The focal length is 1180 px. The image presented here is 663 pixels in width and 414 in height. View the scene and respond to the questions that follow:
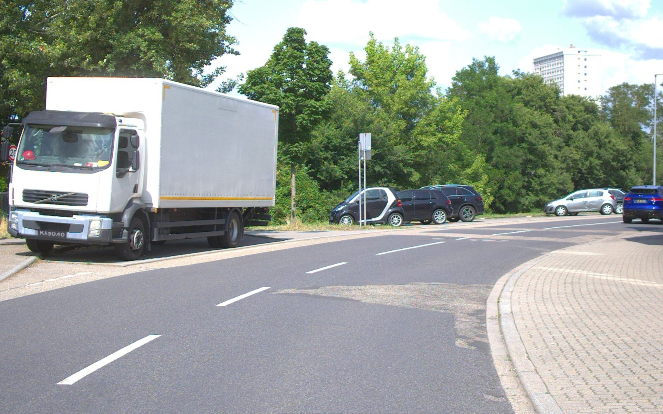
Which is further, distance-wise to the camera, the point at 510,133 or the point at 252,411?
the point at 510,133

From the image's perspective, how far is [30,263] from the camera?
69.2ft

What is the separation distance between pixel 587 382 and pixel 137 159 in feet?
48.1

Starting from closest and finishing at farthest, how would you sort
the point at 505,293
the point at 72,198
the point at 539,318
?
the point at 539,318, the point at 505,293, the point at 72,198

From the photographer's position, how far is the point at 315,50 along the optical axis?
40799 millimetres

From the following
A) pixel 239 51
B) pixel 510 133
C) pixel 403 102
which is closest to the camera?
pixel 239 51

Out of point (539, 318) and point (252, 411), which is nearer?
point (252, 411)

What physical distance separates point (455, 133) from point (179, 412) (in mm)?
59962

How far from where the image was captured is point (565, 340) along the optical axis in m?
12.5

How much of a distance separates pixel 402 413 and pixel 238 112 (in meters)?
18.9

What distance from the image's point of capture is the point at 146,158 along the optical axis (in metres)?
22.2

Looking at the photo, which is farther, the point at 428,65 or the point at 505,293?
the point at 428,65

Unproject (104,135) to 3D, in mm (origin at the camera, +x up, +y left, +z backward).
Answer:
(1256, 4201, -22067)

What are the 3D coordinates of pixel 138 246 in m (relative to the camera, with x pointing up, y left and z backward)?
(-0.82, 3.63, -22.50)

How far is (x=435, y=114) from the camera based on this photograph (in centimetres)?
7072

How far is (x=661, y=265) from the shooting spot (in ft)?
78.3

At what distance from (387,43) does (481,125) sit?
13755 millimetres

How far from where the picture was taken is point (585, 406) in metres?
8.73

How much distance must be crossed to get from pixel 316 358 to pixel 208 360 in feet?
3.17

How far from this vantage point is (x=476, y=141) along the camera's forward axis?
77.6 metres

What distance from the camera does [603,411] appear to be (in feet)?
27.9

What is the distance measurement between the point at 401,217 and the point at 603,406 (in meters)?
35.7

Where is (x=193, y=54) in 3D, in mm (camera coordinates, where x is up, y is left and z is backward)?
(3988, 3651, -31924)
